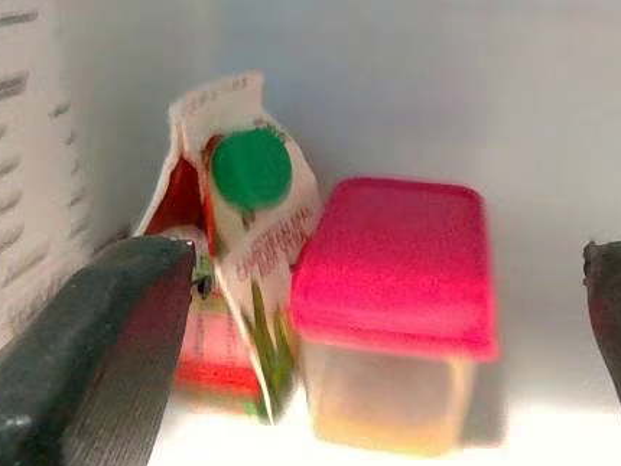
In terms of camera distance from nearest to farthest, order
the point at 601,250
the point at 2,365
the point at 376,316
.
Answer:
1. the point at 2,365
2. the point at 601,250
3. the point at 376,316

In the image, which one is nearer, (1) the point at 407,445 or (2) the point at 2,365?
(2) the point at 2,365

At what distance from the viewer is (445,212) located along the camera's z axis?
216 mm

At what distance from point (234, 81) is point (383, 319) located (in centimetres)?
9.5

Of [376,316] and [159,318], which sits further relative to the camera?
[376,316]

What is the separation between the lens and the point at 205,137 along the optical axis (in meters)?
0.180

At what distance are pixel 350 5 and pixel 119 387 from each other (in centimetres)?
22.0

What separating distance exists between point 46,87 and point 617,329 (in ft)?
0.566

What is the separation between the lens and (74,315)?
0.225 ft

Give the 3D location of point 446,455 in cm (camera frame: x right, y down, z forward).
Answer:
(4.7, 7.7, 20.2)

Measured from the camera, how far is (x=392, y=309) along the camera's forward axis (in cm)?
17.0

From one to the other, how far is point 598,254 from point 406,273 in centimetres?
9.4

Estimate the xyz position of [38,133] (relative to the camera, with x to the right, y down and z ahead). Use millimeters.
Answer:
(-85, -31, 185)

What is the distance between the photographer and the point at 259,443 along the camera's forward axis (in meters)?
0.205

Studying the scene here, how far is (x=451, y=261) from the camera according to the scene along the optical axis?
7.42 inches

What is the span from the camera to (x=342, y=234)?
0.201 metres

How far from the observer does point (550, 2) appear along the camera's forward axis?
0.737 feet

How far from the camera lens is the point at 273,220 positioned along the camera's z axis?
0.199 metres

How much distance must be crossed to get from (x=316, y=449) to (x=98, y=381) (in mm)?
154

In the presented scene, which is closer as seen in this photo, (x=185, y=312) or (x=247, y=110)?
(x=185, y=312)

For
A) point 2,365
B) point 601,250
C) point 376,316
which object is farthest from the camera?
point 376,316

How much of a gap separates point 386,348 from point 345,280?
25 millimetres

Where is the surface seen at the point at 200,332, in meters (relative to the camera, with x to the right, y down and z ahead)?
(-0.036, 0.033, 0.198)
